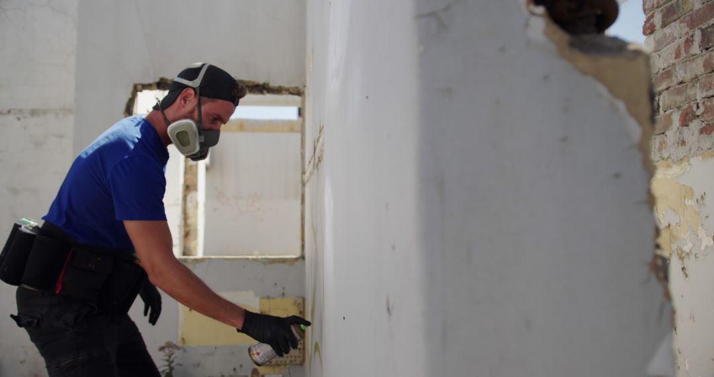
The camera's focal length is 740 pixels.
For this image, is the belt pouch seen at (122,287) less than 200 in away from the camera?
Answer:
yes
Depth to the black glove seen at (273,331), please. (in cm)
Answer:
196.4 cm
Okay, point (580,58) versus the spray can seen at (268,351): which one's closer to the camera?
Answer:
point (580,58)
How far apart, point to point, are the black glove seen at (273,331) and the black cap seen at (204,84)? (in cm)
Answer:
73.4 cm
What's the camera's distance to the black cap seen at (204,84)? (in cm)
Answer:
214.0 cm
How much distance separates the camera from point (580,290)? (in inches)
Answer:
45.6 in
